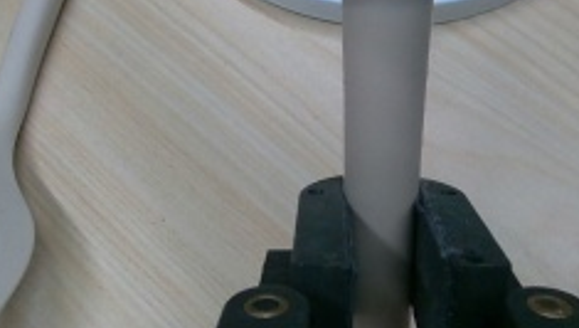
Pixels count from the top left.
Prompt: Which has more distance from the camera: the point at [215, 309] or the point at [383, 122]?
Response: The point at [215, 309].

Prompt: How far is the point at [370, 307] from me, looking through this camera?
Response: 3.5 inches.

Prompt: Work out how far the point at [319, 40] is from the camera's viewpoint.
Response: 8.4 inches.

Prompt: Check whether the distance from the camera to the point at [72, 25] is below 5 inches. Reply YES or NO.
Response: NO.

